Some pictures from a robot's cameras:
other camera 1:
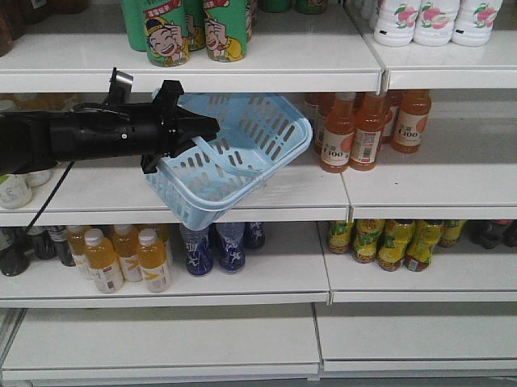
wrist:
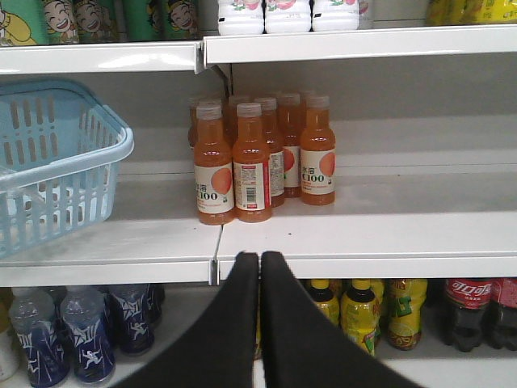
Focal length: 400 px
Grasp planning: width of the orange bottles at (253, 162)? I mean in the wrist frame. 5.9 cm
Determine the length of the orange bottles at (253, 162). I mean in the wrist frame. 19.7 cm
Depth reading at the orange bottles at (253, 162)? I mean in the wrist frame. 64.4 cm
